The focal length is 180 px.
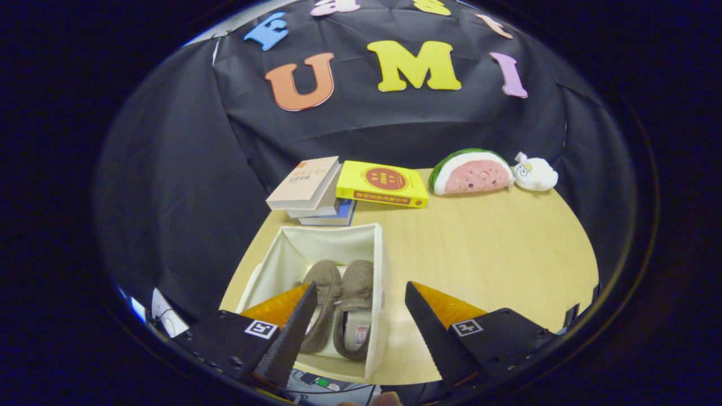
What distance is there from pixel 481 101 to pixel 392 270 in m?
0.832

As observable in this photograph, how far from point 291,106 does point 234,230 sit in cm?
79.0

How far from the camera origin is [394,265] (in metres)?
0.375

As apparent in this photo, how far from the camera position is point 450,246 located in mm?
389

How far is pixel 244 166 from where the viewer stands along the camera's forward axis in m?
0.826

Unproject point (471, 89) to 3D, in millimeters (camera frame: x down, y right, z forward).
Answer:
(-566, 446, 509)

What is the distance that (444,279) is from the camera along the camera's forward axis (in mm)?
318

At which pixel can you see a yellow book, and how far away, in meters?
[382,184], 0.532 meters

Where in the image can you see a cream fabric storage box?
(372, 247)

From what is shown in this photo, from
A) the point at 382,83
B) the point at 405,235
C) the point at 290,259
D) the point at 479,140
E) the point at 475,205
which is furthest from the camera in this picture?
the point at 479,140

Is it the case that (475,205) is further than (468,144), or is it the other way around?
(468,144)

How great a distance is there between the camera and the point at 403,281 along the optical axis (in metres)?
0.340

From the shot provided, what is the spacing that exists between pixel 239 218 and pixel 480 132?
1322 mm

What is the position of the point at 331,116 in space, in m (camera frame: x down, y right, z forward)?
(-0.441, -0.149, 0.689)

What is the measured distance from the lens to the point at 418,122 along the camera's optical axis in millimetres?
667

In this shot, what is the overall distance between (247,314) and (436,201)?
0.566m

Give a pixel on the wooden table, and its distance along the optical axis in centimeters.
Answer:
(485, 247), 35.9 centimeters

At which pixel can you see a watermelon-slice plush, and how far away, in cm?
(470, 171), 47.3 cm

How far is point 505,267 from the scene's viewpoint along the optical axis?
0.970 ft

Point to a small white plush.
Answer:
(535,172)

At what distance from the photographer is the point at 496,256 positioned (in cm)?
32.9

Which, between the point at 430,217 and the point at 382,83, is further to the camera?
the point at 382,83
